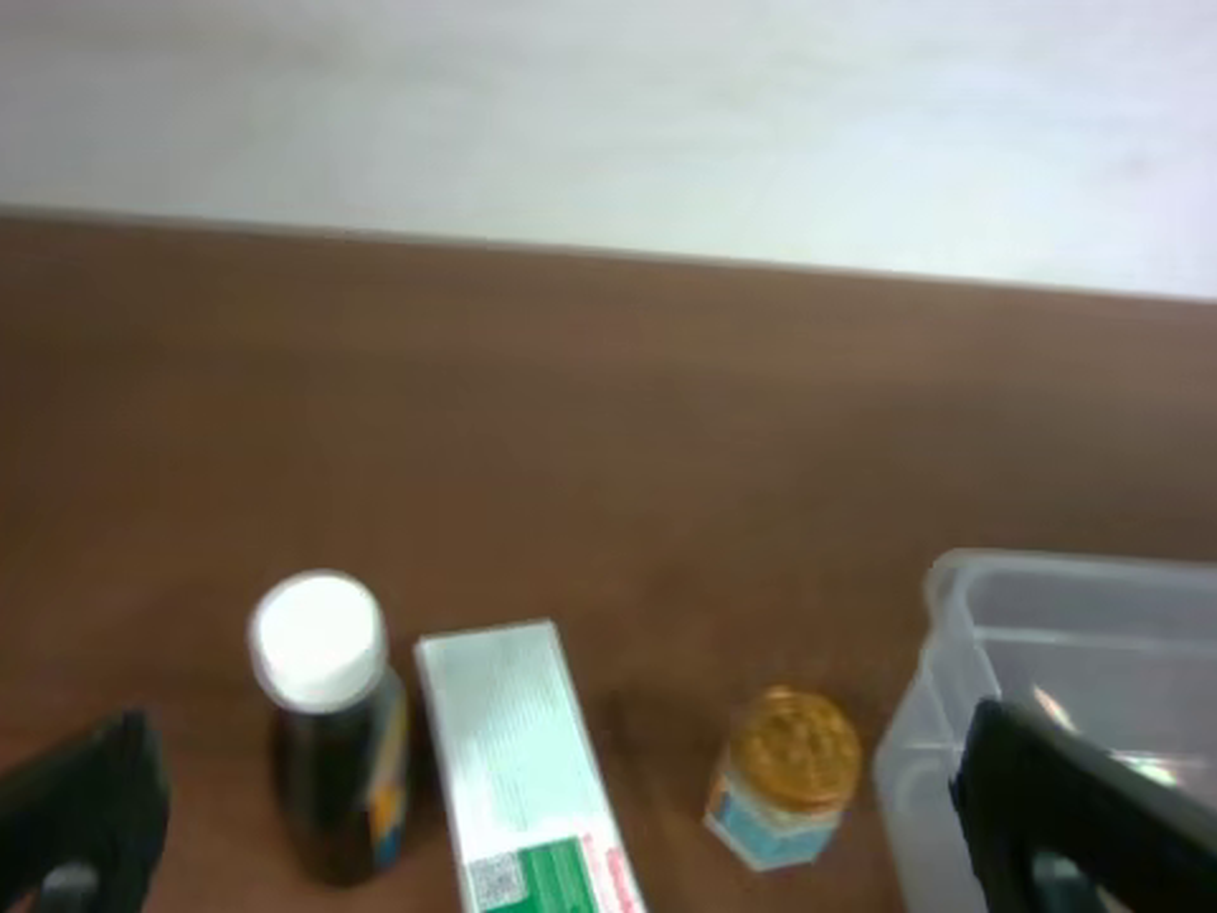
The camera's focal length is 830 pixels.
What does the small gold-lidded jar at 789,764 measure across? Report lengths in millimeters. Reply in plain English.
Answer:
Side to side, the width of the small gold-lidded jar at 789,764 is about 39 mm.
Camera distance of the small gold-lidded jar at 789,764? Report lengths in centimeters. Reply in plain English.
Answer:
Along the camera's viewing axis, the small gold-lidded jar at 789,764 is 25.5 cm out.
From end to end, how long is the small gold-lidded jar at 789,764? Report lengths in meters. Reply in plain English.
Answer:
Measured end to end, the small gold-lidded jar at 789,764 is approximately 0.061 m.
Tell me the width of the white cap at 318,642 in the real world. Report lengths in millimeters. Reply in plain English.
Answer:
A gripper closing on the white cap at 318,642 needs an opening of about 33 mm.
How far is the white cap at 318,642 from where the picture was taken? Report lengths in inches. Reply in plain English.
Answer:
In camera coordinates, the white cap at 318,642 has a depth of 8.2 in.
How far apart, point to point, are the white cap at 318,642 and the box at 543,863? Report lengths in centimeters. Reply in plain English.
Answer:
Between the white cap at 318,642 and the box at 543,863, the distance is 10.2 cm.
